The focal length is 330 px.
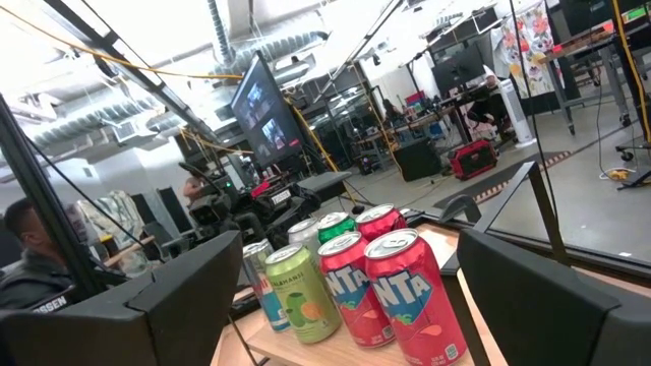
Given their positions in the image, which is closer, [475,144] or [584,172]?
[584,172]

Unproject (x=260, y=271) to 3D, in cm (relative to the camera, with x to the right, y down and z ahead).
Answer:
(-9.3, 13.0, 49.1)

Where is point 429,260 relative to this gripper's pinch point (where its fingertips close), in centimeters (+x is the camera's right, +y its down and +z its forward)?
(8.5, 4.9, 18.4)

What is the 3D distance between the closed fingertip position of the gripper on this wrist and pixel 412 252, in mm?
195

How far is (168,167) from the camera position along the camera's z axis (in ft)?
15.395

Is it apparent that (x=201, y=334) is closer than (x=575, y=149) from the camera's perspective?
Yes

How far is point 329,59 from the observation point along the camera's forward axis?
5.206 m

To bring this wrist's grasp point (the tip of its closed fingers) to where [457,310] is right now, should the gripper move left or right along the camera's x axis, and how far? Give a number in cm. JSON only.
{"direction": "right", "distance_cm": 7.2}

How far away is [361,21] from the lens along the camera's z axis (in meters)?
4.843

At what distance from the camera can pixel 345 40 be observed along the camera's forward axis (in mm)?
5086

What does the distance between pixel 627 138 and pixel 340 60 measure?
3.685 meters

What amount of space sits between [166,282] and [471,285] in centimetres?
8.3

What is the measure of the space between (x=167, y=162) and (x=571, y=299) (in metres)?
5.177

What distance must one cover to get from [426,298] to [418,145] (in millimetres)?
4208

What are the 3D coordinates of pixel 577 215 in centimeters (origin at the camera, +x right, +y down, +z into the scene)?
(165.0, 19.5, 211.1)

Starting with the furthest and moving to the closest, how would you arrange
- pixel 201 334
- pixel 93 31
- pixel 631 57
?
1. pixel 93 31
2. pixel 631 57
3. pixel 201 334

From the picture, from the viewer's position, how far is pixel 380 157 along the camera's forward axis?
5.241 m

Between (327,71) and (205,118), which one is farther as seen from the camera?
(327,71)

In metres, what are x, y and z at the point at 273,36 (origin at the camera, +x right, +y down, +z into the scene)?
(-0.701, -2.095, 4.606)

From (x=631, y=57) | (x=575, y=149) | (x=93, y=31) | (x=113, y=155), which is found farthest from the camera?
(x=113, y=155)

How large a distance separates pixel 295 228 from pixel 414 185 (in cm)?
378.1

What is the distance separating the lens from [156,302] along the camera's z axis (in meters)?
0.062

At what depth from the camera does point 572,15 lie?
2.556m

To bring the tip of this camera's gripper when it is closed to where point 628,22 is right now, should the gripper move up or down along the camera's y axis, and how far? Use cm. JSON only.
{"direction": "up", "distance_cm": 99.4}

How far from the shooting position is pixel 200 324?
7.9 cm

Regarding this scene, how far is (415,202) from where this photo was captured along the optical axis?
3518 mm

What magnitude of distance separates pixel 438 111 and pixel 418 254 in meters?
4.810
